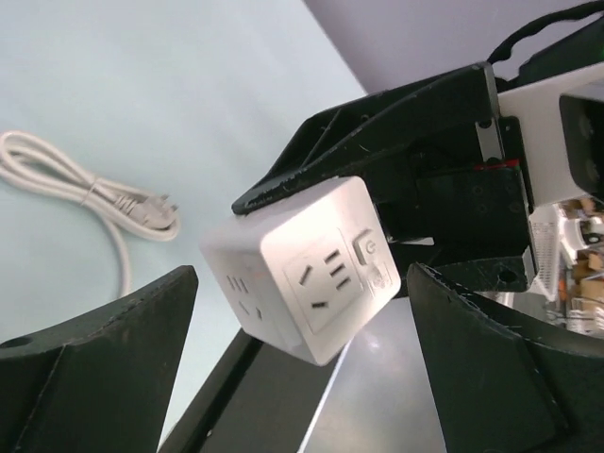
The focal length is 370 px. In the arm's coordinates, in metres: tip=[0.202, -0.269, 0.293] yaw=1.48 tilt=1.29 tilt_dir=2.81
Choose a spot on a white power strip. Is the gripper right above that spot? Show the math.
White power strip: pixel (305, 271)
Going straight down, the gripper lands at: (300, 273)
Error right in the image ≈ -0.007 m
Error up in the image ≈ -0.003 m
Image right, in the arm's axes = (cos(yaw), sin(yaw)) = (cos(1.48), sin(1.48)) = (0.091, 0.996)
Image up, in the arm's axes = (-sin(yaw), cos(yaw)) = (-0.996, 0.091)
Move = error right · image right + error up · image up = -0.007 · (0.091, 0.996) + (-0.003) · (-0.996, 0.091) = (0.002, -0.007) m
Goal = tip + move = (0.202, -0.269) + (0.002, -0.007) = (0.204, -0.276) m
Length of the move = √(0.002² + (-0.007)²) = 0.007 m
Lined up (within 0.02 m)? 0.007 < 0.02, so yes
